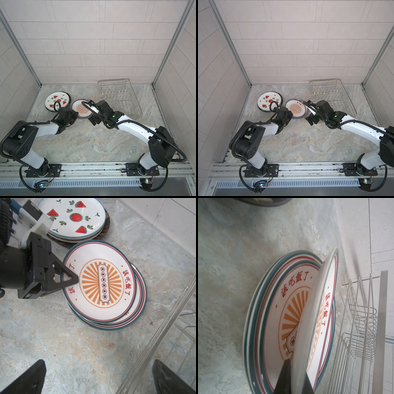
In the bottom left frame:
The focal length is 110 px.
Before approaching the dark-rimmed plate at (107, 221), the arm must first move 4.3cm right and 14.9cm up.
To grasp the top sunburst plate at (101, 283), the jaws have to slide right.
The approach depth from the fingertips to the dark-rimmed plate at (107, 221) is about 37.0cm.
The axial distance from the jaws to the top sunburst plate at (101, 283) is 19.3cm.
